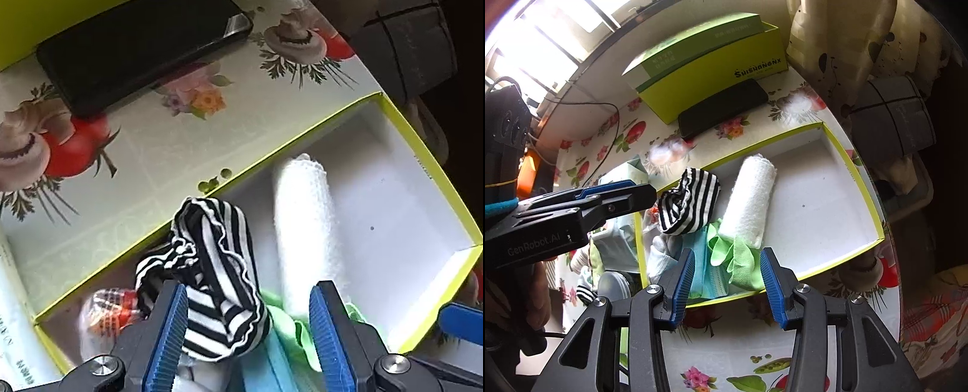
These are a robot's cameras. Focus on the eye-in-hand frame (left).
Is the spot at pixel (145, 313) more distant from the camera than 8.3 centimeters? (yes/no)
yes
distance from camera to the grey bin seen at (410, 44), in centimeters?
It's about 58.5 centimeters away.
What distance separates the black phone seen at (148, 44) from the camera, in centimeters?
26.3 centimeters from the camera.
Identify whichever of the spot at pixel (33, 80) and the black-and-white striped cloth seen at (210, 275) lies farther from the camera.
The spot at pixel (33, 80) is deeper.
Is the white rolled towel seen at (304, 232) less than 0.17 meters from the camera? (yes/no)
no
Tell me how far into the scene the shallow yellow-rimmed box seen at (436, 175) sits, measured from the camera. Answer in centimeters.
The camera is 27.4 centimeters from the shallow yellow-rimmed box seen at (436, 175).
